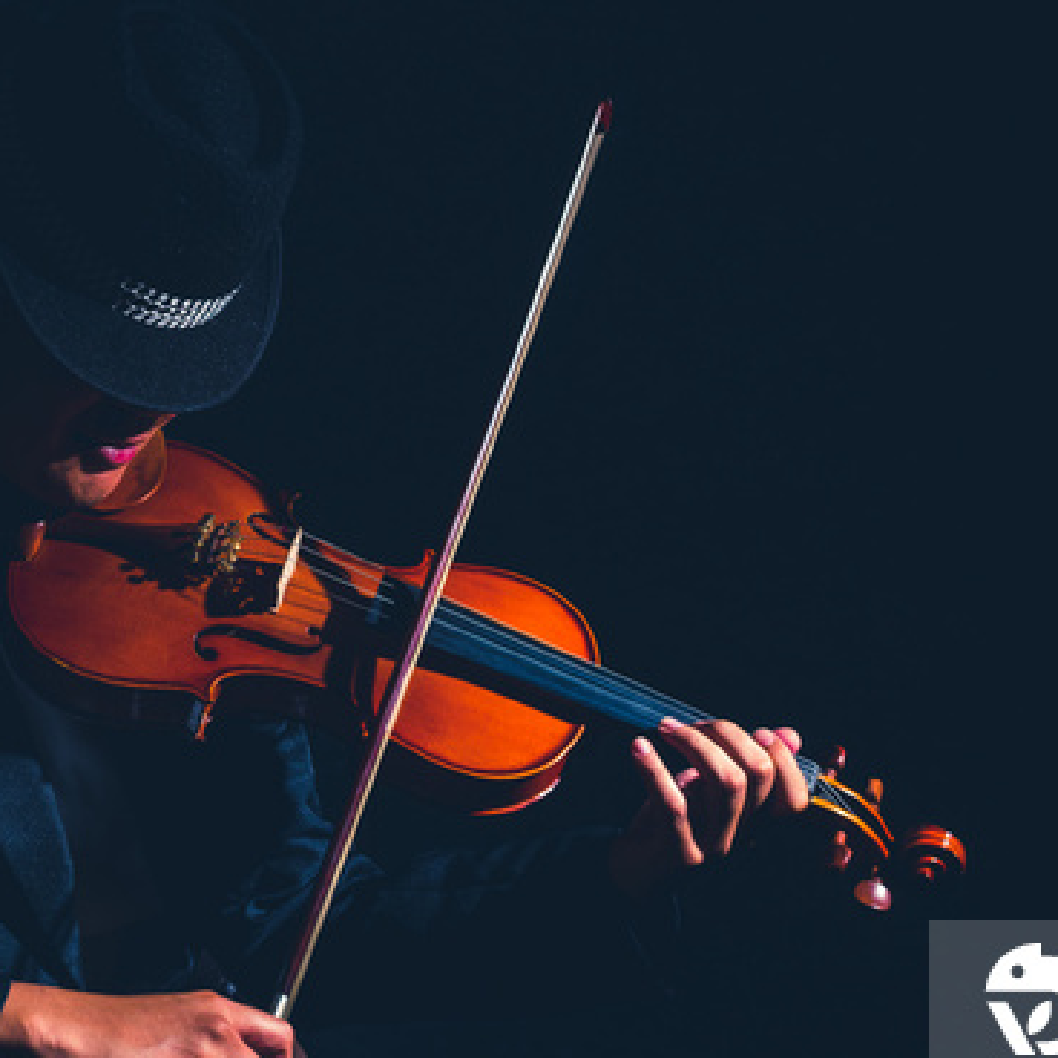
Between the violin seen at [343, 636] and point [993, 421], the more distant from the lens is point [993, 421].
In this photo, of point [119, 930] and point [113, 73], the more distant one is point [119, 930].
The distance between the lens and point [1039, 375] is 125 centimeters.
